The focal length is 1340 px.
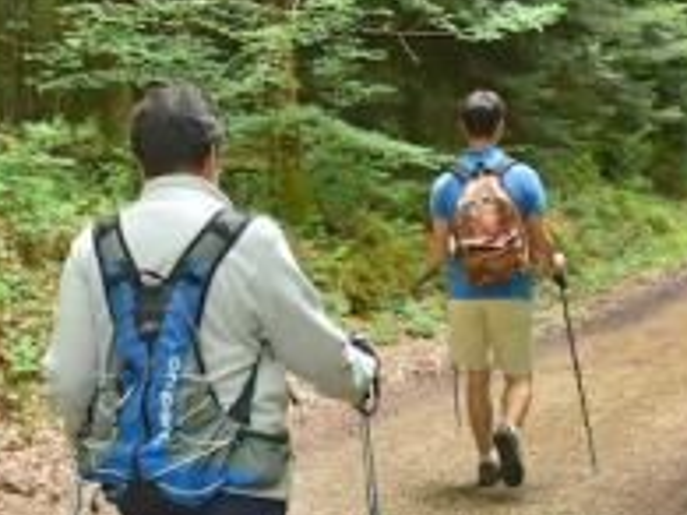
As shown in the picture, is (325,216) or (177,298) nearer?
(177,298)

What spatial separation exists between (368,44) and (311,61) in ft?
9.63

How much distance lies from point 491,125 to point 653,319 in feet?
28.1

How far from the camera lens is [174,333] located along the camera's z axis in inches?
155

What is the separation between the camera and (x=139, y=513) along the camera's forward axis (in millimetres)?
4061

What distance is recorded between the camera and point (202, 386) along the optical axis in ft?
12.9

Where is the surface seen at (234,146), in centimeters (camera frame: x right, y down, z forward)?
(-140, -139, 1692)

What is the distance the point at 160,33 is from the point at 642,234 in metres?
11.7

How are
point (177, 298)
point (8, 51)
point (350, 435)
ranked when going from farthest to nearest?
point (8, 51) → point (350, 435) → point (177, 298)

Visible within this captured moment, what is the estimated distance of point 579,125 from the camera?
24.5 metres

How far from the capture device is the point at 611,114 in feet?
80.8

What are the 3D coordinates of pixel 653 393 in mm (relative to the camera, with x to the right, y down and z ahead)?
(2603, 1160, 11536)

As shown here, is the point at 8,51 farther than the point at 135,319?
Yes

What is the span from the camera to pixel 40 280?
43.3 feet

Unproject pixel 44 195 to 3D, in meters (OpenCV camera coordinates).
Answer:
(-3.32, -0.68, 14.60)

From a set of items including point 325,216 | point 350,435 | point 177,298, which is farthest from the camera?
point 325,216

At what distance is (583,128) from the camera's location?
2438 cm

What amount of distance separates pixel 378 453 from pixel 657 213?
59.0ft

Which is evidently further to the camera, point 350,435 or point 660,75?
point 660,75

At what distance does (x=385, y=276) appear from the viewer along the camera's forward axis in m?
16.8

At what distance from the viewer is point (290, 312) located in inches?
157

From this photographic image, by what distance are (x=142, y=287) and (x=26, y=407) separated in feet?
24.6

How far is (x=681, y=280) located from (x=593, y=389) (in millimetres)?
9293
